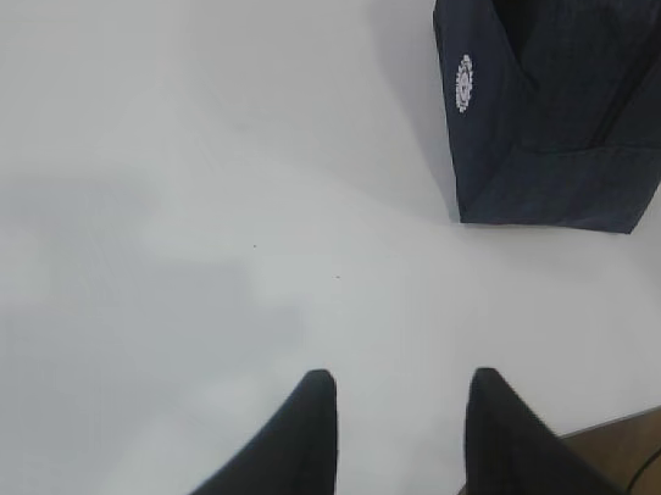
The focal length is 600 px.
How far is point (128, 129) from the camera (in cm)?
41.9
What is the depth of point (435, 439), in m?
0.34
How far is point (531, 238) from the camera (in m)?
0.41
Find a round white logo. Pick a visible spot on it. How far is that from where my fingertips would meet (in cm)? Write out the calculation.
Where the fingertips would meet: pixel (402, 413), depth ≈ 12.0 cm
Round white logo: pixel (465, 79), depth ≈ 37.5 cm
Forward = object depth - fingertip depth = 37.5 - 12.0 = 25.5 cm
Right of the fingertips ≈ 4.4 cm
Down from the fingertips ≈ -14.1 cm
Total distance = sqrt(forward^2 + right^2 + down^2) = sqrt(25.5^2 + 4.4^2 + (-14.1)^2) = 29.5 cm
